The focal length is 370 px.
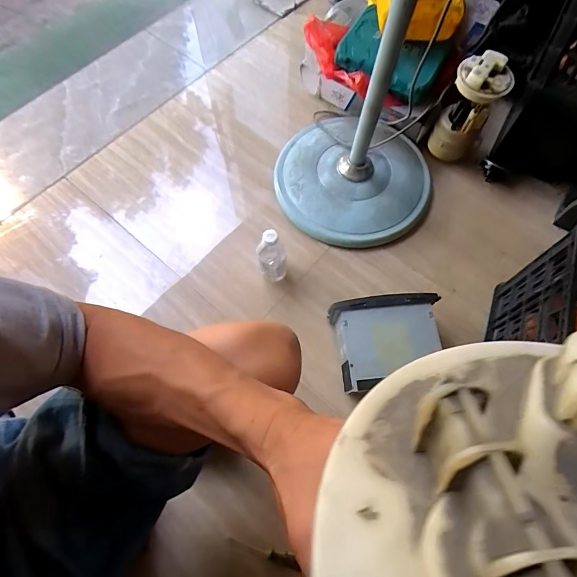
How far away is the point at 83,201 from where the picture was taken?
0.909 m

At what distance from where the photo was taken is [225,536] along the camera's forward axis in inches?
26.18

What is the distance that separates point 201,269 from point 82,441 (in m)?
0.525

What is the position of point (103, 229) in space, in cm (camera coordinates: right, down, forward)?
(-44.4, -14.3, 88.3)

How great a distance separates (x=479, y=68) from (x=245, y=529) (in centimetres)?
100.8

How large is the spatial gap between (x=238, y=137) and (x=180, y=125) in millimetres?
162

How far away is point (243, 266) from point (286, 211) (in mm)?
171

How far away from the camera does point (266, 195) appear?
94.1cm

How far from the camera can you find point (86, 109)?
0.988 metres

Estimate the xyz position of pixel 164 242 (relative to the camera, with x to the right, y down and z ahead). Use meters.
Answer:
(-0.297, -0.111, 0.882)

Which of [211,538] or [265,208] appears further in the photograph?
[265,208]

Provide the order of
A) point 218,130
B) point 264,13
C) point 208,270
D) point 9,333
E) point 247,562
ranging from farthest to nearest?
point 264,13 → point 218,130 → point 208,270 → point 247,562 → point 9,333

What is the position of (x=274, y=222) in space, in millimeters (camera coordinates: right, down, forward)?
(-34, -161, 898)

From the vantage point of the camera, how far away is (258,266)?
844 millimetres

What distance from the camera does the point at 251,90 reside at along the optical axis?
1.054m

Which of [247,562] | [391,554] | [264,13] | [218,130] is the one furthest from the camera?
[264,13]

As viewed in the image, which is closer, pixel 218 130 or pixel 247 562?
pixel 247 562

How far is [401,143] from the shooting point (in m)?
0.946

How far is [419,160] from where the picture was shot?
3.049 ft

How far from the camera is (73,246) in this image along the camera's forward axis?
86.8 centimetres

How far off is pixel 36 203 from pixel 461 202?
105.5 centimetres

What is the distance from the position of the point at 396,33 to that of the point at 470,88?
0.926 ft

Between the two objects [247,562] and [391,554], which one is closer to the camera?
[391,554]
